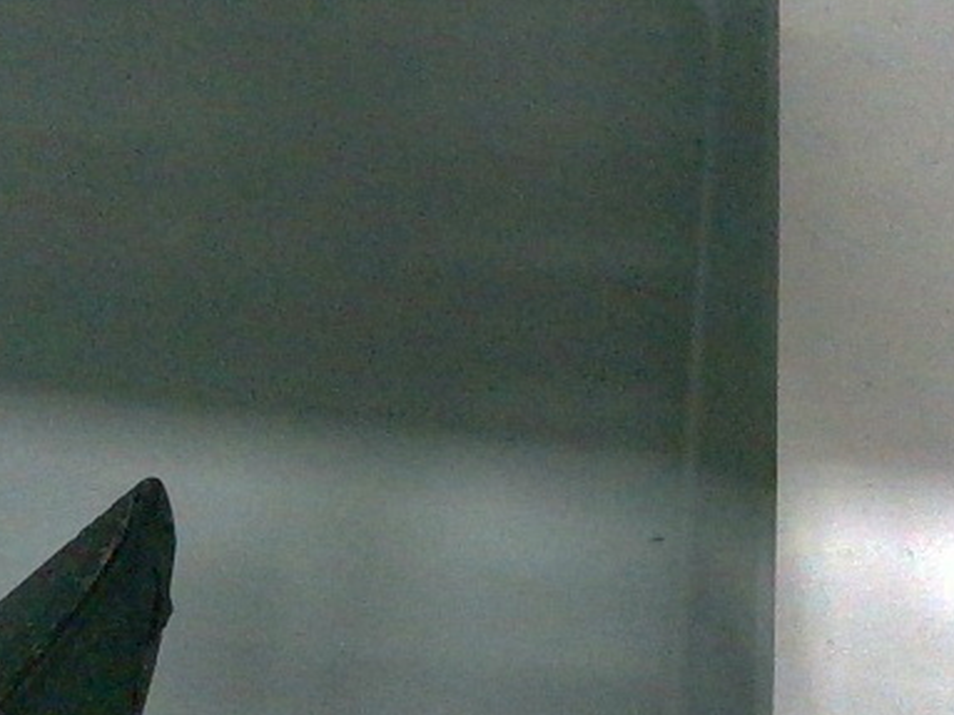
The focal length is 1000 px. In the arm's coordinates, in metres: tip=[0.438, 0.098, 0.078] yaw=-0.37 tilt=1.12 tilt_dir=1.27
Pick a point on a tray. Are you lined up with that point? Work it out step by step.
Tray: at (220, 235)
Going straight down, the gripper lands at: (589, 591)
Error right in the image ~ -0.060 m
Error up in the image ~ 0.060 m
Image right, in the arm's axes = (cos(yaw), sin(yaw)) = (cos(-0.37), sin(-0.37)) = (0.932, -0.362)
Image up, in the arm's axes = (-sin(yaw), cos(yaw)) = (0.362, 0.932)
Move = error right * image right + error up * image up = -0.060 * (0.932, -0.362) + 0.060 * (0.362, 0.932) = (-0.034, 0.078) m
Goal = tip + move = (0.438, 0.098) + (-0.034, 0.078) = (0.404, 0.176) m
Distance to move = sqrt((-0.034)**2 + 0.078**2) = 0.085 m
Lined up (within 0.02 m)? 0.085 >= 0.02, so no
